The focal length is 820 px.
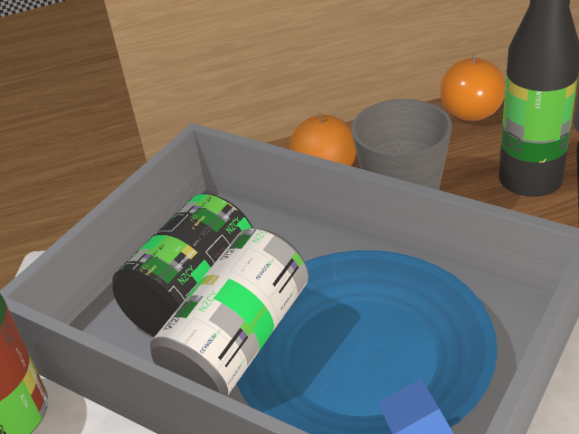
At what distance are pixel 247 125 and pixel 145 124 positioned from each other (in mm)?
134

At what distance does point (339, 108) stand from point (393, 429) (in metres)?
0.648

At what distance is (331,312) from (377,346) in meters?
0.052

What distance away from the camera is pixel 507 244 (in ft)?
2.148

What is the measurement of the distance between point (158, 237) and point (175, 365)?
0.126 m

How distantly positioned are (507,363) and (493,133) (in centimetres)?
31.0

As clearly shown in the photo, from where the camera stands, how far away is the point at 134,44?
0.964m

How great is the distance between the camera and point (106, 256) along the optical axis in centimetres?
71.6

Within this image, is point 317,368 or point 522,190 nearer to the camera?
point 317,368

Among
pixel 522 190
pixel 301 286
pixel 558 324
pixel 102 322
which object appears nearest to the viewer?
pixel 558 324

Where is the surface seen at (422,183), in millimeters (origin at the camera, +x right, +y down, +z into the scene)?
(116, -30, 719)

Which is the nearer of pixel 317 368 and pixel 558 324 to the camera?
pixel 558 324

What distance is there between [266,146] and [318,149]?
6.2 centimetres

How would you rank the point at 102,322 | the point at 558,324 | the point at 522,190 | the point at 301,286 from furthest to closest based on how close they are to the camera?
the point at 522,190, the point at 102,322, the point at 301,286, the point at 558,324

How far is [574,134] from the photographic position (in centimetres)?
83.9

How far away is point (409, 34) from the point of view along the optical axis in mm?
1066

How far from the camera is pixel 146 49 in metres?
0.972

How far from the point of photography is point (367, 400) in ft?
1.974

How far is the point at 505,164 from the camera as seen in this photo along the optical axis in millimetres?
771

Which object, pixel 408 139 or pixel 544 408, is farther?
pixel 408 139

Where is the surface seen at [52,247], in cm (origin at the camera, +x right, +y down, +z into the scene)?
(-19.2, 2.4, 66.5)

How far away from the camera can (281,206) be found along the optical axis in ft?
2.542

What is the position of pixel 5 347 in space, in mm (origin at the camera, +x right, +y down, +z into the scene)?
(-195, 90, 568)
